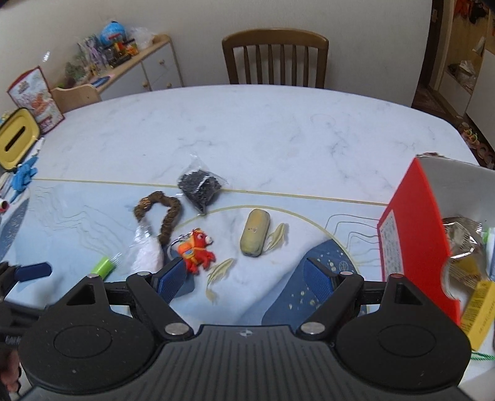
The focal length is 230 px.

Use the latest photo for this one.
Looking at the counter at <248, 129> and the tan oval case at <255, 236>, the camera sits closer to the tan oval case.
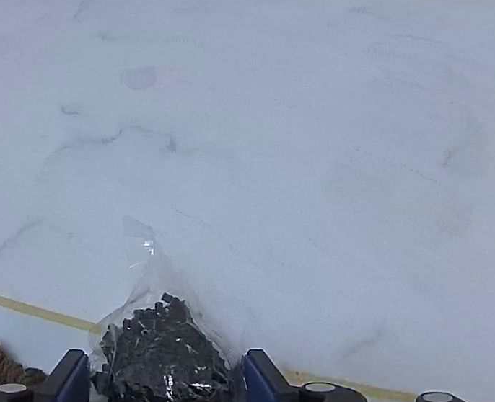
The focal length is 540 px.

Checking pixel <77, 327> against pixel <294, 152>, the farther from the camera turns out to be pixel <294, 152>.
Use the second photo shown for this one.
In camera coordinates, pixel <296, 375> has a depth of 7.1 inches.
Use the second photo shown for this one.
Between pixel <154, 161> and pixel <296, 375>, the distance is 4.4 inches.
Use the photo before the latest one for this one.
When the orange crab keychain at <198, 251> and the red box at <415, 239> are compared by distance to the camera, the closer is the red box.
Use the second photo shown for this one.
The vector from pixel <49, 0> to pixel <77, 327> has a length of 8.9 inches.
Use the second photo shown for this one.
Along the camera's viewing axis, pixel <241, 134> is 9.6 inches out.
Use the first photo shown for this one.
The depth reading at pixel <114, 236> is 10.5 inches.
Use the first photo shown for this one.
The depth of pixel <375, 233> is 9.2 inches.
